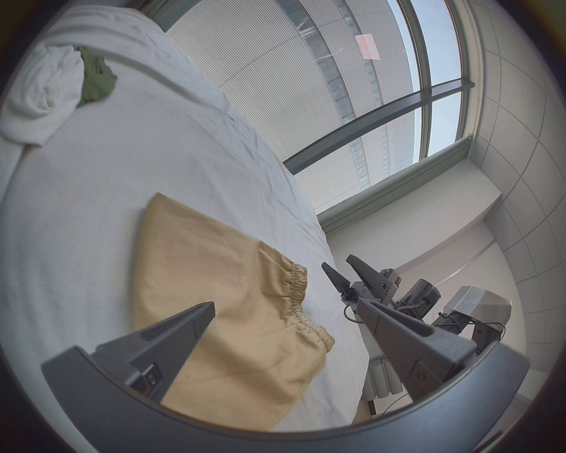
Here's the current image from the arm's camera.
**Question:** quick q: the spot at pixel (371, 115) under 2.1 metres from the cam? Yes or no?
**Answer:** yes

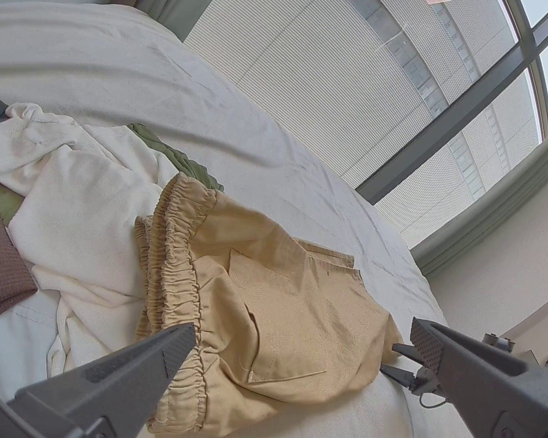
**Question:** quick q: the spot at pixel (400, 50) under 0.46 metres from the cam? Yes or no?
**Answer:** no

